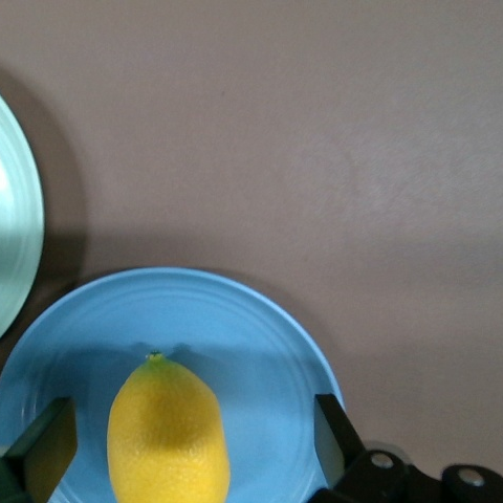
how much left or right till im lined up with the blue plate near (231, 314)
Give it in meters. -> Approximately 0.016 m right.
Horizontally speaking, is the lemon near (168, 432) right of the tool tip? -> No
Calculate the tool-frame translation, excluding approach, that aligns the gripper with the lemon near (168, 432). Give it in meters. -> Move the gripper 0.014 m left and 0.023 m down.
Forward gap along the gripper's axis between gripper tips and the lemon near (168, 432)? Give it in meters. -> Estimated 0.016 m.
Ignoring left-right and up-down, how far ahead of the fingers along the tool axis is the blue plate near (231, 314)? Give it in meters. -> Close to 0.063 m.
